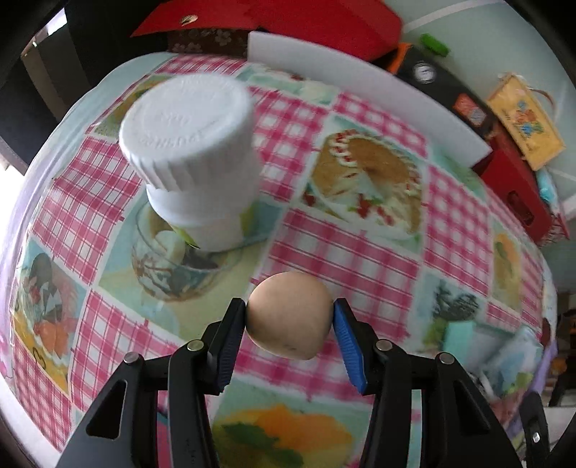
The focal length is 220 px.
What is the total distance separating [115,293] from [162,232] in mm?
61

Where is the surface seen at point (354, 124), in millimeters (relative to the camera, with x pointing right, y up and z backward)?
(70, 127, -195)

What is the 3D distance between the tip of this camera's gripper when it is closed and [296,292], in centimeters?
2.6

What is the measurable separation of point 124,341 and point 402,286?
216 mm

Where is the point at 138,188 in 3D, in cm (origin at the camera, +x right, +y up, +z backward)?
(-12.4, 4.9, -14.9)

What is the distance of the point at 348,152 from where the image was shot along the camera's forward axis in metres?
0.185

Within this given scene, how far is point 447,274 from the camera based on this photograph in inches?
6.57

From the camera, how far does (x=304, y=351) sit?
10.3 centimetres

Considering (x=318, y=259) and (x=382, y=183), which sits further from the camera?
(x=382, y=183)

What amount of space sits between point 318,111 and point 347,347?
211mm

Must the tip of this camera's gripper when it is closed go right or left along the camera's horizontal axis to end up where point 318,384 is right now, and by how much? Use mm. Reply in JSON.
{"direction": "right", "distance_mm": 22}

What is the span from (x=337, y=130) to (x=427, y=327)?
0.650 feet

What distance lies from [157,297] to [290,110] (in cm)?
20.2

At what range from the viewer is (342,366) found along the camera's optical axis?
0.134 m

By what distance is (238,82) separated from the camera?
0.063 metres

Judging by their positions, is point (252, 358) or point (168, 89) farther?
point (252, 358)

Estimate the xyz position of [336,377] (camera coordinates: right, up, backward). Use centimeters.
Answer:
(3.4, -9.0, -13.1)

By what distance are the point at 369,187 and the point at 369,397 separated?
0.172 m

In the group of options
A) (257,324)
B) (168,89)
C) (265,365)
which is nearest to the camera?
(168,89)

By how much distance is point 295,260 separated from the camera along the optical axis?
0.152 meters

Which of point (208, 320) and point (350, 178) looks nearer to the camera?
point (208, 320)

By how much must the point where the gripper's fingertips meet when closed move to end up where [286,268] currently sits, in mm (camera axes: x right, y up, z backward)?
(0, 20, -19)

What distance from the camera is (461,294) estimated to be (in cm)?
16.4

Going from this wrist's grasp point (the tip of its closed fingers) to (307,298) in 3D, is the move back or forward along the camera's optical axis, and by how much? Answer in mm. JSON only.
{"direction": "back", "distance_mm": 23}

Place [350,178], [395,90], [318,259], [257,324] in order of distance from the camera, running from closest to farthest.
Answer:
1. [257,324]
2. [318,259]
3. [350,178]
4. [395,90]

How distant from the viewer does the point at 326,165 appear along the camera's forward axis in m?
0.177

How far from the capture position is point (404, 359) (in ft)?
0.200
